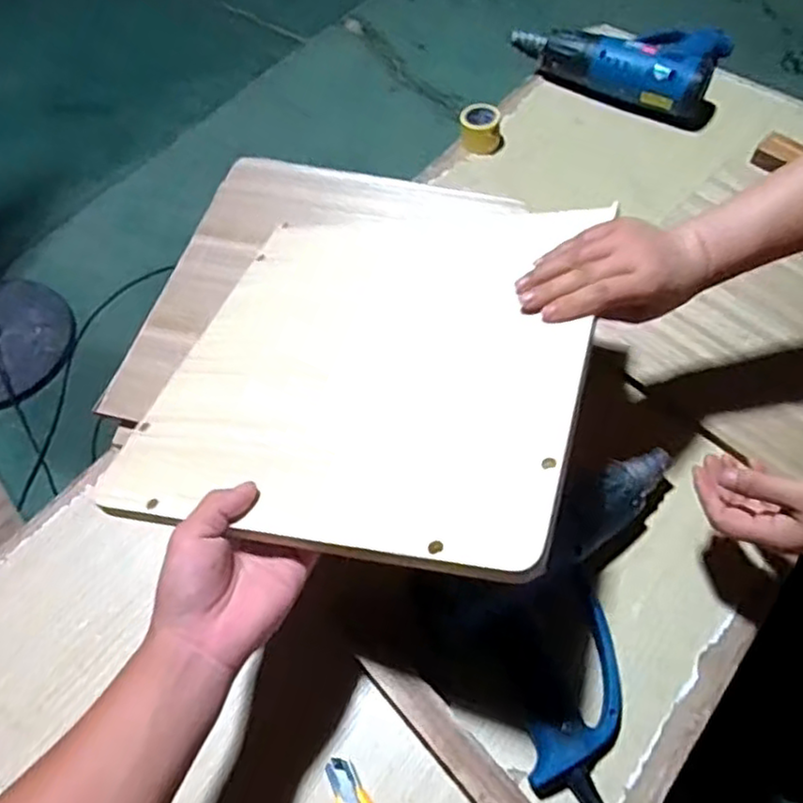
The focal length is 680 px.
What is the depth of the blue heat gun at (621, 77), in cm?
94.5
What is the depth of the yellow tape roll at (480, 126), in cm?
89.3
